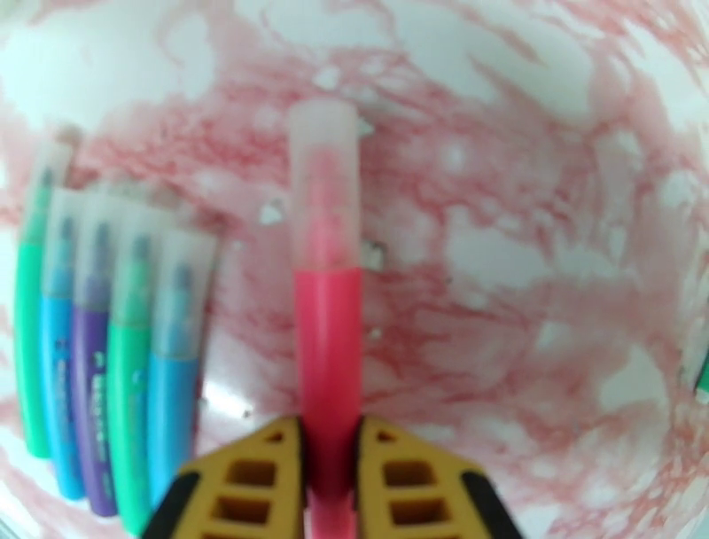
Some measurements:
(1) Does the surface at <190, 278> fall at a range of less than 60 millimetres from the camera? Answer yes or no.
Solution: No.
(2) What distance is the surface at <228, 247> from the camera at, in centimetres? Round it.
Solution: 11 centimetres.
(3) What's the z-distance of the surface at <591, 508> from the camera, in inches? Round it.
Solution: 4 inches.
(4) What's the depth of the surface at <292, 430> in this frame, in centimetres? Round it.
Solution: 8 centimetres.
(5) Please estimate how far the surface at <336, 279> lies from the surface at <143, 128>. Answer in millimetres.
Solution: 83 millimetres.
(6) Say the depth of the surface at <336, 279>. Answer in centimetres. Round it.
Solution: 8 centimetres.
